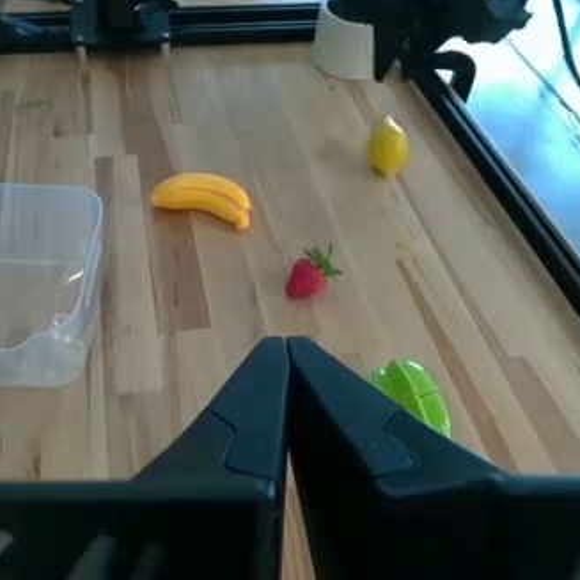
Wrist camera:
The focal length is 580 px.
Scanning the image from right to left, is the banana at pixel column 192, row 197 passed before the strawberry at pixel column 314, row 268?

no

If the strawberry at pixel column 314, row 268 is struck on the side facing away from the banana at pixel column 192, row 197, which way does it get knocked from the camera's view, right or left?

left

